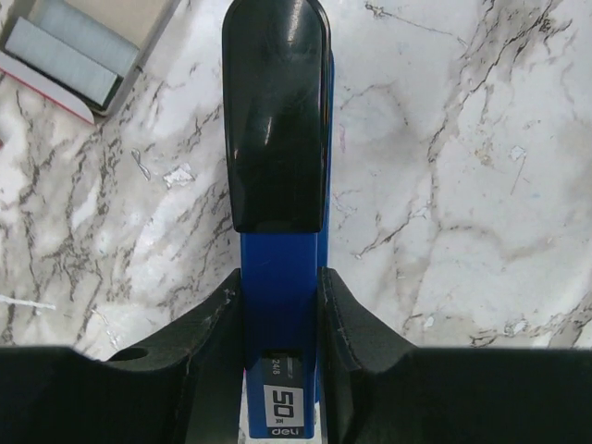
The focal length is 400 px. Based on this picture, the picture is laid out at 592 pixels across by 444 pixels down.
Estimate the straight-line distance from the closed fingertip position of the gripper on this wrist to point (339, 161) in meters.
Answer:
0.051

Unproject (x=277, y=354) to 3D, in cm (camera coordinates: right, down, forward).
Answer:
(-0.6, 4.2, 12.7)

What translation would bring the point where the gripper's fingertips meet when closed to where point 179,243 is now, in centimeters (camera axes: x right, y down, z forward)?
(-4.2, -1.2, 1.2)

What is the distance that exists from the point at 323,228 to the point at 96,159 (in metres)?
0.093

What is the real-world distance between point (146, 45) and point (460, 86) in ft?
0.401

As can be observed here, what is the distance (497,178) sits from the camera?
0.170 metres

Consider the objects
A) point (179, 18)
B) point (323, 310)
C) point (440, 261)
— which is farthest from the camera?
point (440, 261)

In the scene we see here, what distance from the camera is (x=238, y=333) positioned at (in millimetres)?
106

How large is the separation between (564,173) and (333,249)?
10.8cm

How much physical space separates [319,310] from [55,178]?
112 mm

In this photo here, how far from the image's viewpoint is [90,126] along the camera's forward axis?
150 mm

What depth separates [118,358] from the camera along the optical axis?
72mm

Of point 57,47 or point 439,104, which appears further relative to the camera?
point 439,104

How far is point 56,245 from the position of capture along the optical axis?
156 millimetres

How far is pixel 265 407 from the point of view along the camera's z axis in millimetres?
131

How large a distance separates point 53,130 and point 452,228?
0.536 feet

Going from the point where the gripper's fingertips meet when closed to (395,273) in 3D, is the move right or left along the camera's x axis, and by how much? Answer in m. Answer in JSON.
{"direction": "right", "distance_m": 0.047}

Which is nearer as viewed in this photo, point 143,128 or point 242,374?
point 242,374

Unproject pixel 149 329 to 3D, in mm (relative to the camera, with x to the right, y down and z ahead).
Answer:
(-60, 44, 165)

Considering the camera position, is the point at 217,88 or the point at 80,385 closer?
the point at 80,385

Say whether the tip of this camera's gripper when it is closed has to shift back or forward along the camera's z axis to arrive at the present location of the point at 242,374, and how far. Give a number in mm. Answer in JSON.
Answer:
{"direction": "back", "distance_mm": 36}

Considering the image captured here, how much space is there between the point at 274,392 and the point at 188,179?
8.4 centimetres

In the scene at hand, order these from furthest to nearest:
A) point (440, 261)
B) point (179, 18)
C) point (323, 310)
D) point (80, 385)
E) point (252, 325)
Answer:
point (440, 261) > point (179, 18) > point (252, 325) > point (323, 310) > point (80, 385)

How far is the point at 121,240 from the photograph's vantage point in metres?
0.158

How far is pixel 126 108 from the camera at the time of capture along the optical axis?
0.150 meters

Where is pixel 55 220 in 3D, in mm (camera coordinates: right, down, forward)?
(-92, 0, 154)

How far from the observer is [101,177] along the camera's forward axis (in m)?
0.153
